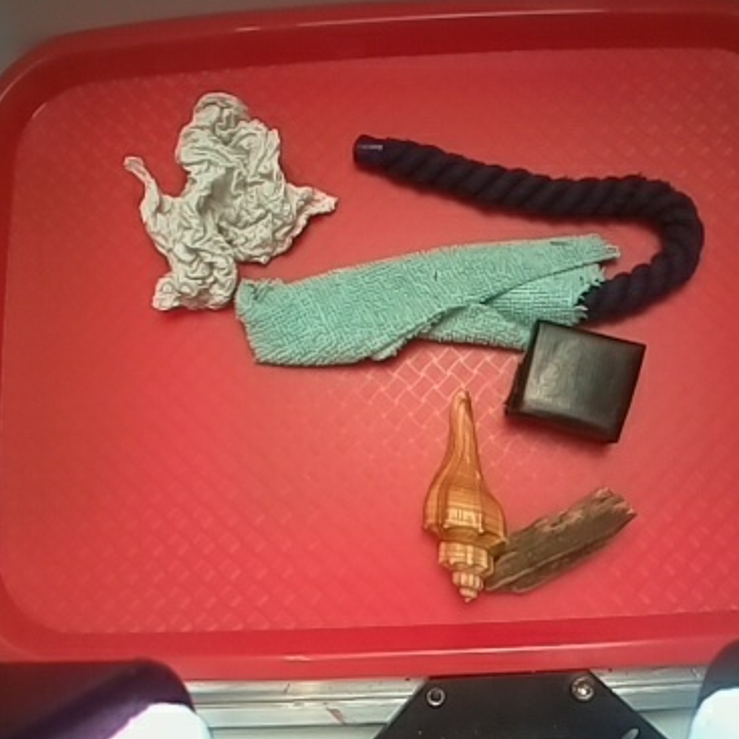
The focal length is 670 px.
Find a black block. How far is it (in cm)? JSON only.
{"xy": [576, 381], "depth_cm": 26.7}
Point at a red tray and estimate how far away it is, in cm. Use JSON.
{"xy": [75, 538], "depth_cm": 29.0}
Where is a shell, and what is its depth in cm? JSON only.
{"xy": [466, 500], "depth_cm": 26.6}
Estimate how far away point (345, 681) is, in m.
0.279
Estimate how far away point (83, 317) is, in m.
0.299
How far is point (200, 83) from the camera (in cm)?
30.5
